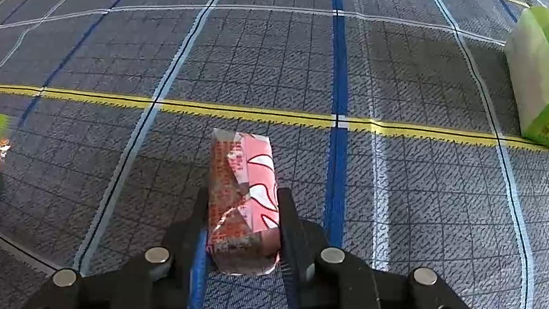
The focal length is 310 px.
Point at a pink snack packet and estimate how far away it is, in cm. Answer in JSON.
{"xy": [244, 206], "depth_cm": 9.8}
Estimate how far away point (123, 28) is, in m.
0.239
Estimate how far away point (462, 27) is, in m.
0.206
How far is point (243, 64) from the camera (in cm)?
19.1
